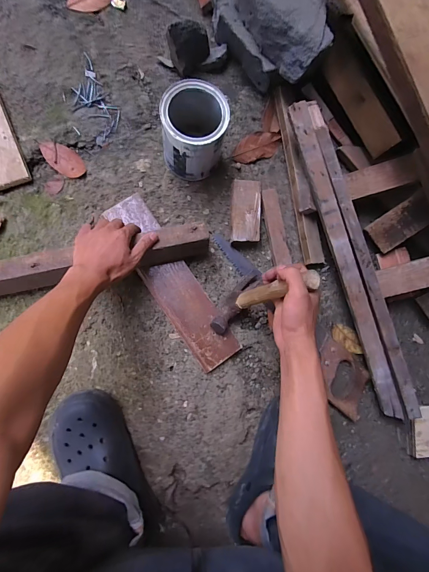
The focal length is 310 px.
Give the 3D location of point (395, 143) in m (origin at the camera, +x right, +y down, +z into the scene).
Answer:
(0.330, -0.260, 0.563)

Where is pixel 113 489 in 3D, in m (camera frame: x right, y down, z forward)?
(-0.140, 0.283, 0.431)

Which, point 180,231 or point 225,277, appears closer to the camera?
point 180,231

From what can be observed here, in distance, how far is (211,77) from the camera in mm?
628

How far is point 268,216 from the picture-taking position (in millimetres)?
597

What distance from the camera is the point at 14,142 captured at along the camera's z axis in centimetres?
57.0

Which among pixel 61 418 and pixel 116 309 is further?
pixel 116 309

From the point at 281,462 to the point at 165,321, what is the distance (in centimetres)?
31.4

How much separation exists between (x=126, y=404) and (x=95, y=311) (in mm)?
178

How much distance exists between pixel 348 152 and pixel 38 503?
0.755 meters

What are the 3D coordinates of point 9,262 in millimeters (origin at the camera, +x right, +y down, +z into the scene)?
(-328, -37, 496)

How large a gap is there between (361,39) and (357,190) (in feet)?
0.775

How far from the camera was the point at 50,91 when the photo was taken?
1.970 feet

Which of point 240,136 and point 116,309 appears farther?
point 240,136

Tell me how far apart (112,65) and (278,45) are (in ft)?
1.065

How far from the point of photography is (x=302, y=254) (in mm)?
607

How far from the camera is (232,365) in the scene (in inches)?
23.38

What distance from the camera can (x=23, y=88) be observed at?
593 mm

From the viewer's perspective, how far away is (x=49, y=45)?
1.987ft

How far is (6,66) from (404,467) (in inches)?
43.54

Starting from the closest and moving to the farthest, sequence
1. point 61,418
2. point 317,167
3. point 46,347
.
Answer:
point 46,347 → point 61,418 → point 317,167

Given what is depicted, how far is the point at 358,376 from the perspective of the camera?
59.4 centimetres

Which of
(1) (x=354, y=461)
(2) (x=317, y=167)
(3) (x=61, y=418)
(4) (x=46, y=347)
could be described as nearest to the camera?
(4) (x=46, y=347)
